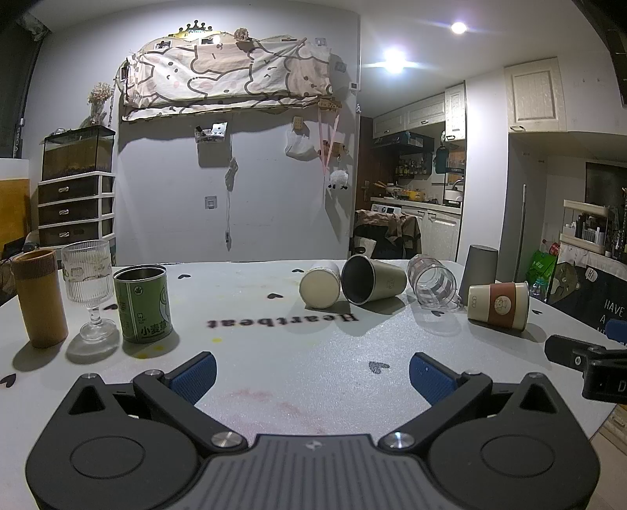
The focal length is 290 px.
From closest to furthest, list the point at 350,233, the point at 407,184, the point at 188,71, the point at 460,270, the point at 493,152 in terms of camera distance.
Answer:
1. the point at 460,270
2. the point at 188,71
3. the point at 350,233
4. the point at 493,152
5. the point at 407,184

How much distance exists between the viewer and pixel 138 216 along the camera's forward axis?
3.531ft

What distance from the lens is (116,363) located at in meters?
0.259

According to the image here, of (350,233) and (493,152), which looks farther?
(493,152)

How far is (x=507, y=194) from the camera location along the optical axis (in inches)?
56.68

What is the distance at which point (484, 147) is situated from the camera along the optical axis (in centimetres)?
154.6

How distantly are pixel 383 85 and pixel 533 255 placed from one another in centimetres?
180.8

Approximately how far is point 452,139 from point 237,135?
1660 mm

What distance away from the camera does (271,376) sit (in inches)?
10.83

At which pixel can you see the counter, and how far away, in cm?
(274, 345), 33.4 cm

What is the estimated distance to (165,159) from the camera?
103.3cm

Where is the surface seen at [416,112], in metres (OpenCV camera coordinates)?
(0.978, -1.644, 2.287)

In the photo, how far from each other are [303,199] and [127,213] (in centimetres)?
78.9

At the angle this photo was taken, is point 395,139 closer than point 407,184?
Yes

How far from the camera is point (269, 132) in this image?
3.648 ft

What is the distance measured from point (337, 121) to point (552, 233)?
1.665 meters

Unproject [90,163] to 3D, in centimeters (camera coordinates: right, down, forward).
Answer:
(-84.1, -46.6, 79.3)

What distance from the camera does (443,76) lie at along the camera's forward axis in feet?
5.226
